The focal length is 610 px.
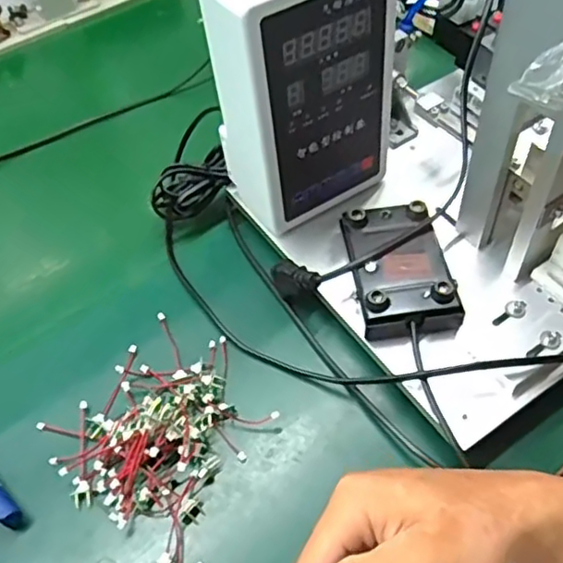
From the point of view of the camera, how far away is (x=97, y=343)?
441mm

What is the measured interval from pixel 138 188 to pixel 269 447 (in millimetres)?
658

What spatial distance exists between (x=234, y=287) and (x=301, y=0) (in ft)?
0.674

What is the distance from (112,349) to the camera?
0.436m

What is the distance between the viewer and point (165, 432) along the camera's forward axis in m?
0.377

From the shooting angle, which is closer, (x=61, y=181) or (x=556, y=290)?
(x=556, y=290)

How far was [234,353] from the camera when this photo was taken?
17.07 inches

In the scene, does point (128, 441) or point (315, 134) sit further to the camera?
point (315, 134)

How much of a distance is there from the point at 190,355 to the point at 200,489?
0.311 ft

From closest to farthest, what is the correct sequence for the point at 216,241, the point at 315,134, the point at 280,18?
the point at 280,18
the point at 315,134
the point at 216,241

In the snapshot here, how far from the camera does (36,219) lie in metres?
0.931

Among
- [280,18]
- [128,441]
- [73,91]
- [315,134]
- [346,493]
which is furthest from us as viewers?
[73,91]

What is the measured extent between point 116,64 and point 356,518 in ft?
2.534

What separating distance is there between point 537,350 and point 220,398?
208mm

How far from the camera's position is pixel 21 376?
0.434 meters

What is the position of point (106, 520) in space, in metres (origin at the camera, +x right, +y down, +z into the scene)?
(-0.105, 0.144, 0.368)

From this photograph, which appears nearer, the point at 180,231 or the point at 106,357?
the point at 106,357

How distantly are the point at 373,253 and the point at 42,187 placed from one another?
2.167 ft

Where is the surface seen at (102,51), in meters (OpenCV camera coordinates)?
(-0.244, -0.313, 0.856)

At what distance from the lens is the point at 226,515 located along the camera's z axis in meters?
0.367

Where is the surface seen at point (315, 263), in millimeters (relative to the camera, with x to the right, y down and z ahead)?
(26, -13, 460)

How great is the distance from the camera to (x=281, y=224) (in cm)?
46.3

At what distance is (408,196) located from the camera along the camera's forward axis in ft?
1.719
